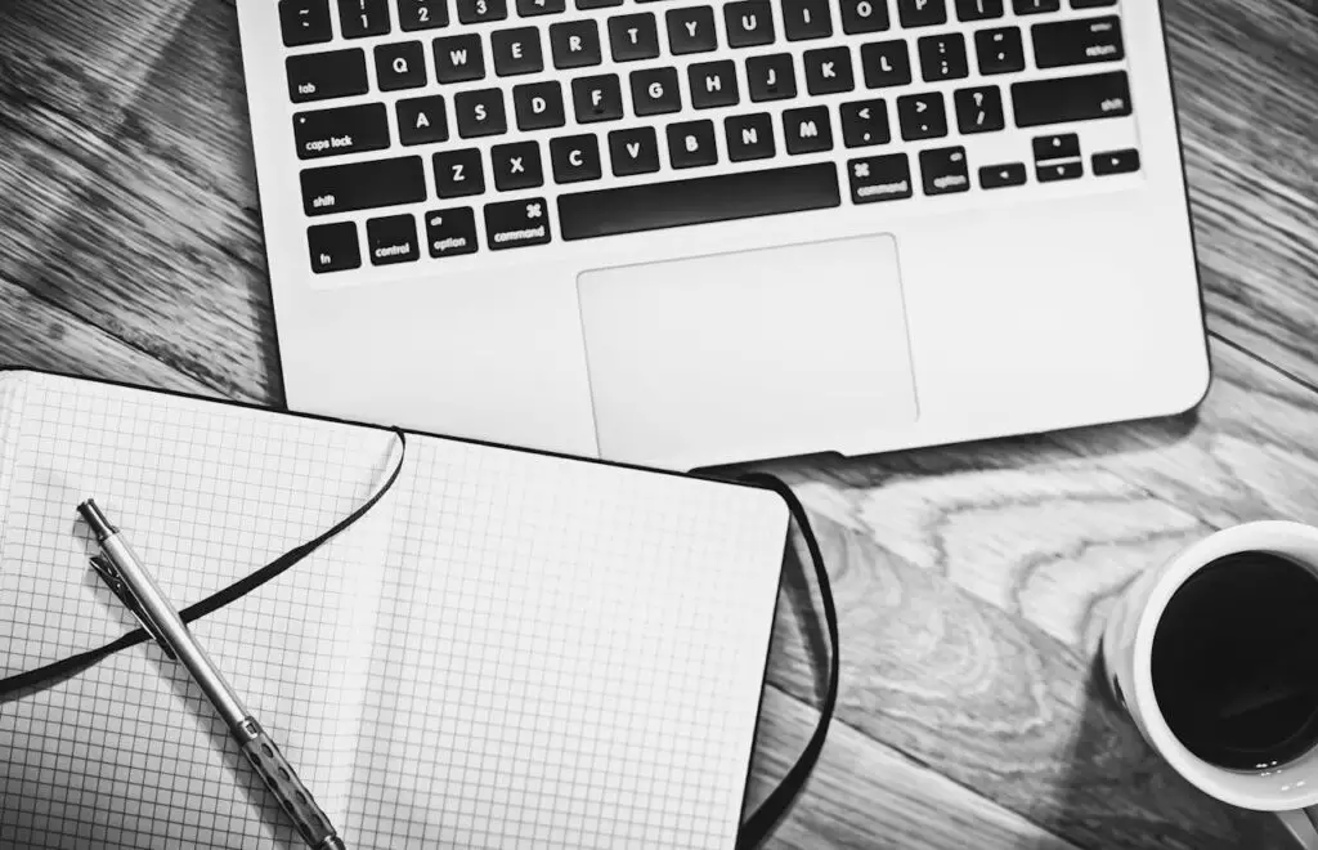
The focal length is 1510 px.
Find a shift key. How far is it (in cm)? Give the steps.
Location: (1072, 99)
Opposite edges: (1013, 104), (1130, 93)
Size in the image = sqrt((1130 - 1013)^2 + (104 - 93)^2) = 118 px
Actual size ≈ 3.9 cm
Distance = focal length * actual size / size in the image = 1510 * 3.9 / 118 = 49.9 cm
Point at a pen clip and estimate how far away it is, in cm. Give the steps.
Location: (128, 599)
Opposite edges: (94, 555), (175, 660)
Size in the image = sqrt((175 - 94)^2 + (660 - 555)^2) = 133 px
Actual size ≈ 4.0 cm
Distance = focal length * actual size / size in the image = 1510 * 4.0 / 133 = 45.4 cm
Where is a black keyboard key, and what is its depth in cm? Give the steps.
Location: (699, 200)
Opposite edges: (559, 218), (835, 183)
Size in the image = sqrt((835 - 559)^2 + (218 - 183)^2) = 278 px
Actual size ≈ 9.2 cm
Distance = focal length * actual size / size in the image = 1510 * 9.2 / 278 = 50.0 cm
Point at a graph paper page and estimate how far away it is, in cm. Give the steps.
Location: (564, 656)
Opposite edges: (350, 822), (774, 497)
Size in the image = sqrt((774 - 350)^2 + (822 - 497)^2) = 534 px
Actual size ≈ 16.9 cm
Distance = focal length * actual size / size in the image = 1510 * 16.9 / 534 = 47.8 cm
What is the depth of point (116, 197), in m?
0.524
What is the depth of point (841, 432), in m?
0.509
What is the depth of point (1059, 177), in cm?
50.4
